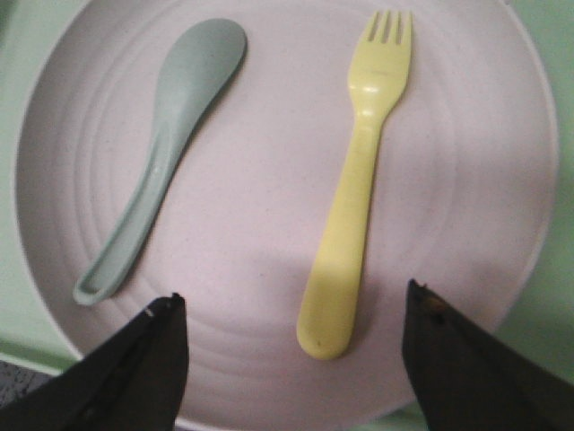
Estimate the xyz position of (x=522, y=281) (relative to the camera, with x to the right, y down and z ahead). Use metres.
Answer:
(0.082, 0.026, 0.154)

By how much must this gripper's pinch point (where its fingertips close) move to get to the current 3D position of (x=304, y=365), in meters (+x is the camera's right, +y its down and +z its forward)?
(0.005, 0.031, 0.058)

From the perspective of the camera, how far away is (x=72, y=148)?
213 millimetres

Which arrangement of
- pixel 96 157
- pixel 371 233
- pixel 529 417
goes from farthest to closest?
1. pixel 96 157
2. pixel 371 233
3. pixel 529 417

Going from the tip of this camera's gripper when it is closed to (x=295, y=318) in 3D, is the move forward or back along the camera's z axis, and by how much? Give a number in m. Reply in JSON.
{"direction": "forward", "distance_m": 0.072}

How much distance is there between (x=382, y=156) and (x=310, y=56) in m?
0.061

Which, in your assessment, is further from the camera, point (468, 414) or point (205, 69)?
point (205, 69)

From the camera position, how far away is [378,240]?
7.50 inches

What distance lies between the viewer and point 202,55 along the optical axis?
0.206 meters

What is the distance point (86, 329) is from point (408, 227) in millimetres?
140

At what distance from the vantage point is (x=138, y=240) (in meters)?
0.200

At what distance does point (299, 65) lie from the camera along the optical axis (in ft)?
0.698

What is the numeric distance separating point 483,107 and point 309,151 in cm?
7.5

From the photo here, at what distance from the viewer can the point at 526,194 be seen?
16.7 centimetres

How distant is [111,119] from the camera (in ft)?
0.719

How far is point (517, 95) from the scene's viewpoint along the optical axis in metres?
0.175

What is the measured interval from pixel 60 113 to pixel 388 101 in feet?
0.502

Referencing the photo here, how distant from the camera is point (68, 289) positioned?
0.189 meters

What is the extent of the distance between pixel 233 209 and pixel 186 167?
31mm

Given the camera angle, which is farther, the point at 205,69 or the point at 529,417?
the point at 205,69

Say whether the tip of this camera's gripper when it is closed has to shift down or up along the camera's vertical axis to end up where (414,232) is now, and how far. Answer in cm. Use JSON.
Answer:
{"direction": "up", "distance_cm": 2.0}

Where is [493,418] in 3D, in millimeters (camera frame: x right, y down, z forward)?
(33, 33, 70)

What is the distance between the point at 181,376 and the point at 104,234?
0.115 meters

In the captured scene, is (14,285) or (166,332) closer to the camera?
(166,332)

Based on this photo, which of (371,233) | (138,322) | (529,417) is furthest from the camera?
(371,233)

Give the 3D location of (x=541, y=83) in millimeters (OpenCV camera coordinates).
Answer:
(97, -46, 168)

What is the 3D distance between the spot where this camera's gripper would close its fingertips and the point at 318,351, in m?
0.064
